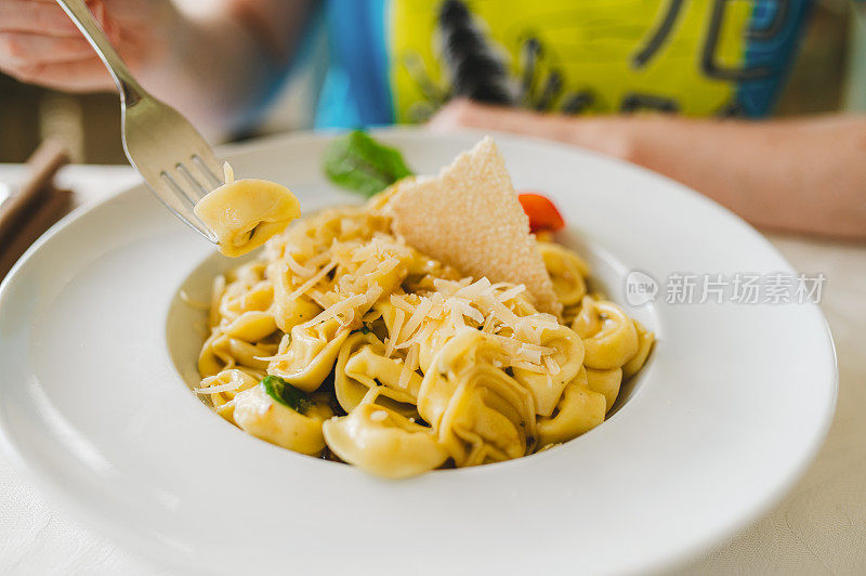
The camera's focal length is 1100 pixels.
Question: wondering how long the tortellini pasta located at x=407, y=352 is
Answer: 13 centimeters

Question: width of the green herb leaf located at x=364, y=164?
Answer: 2 centimeters

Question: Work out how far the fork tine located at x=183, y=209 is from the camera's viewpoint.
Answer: 34 centimeters

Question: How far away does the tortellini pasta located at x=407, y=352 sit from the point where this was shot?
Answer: 32 centimeters

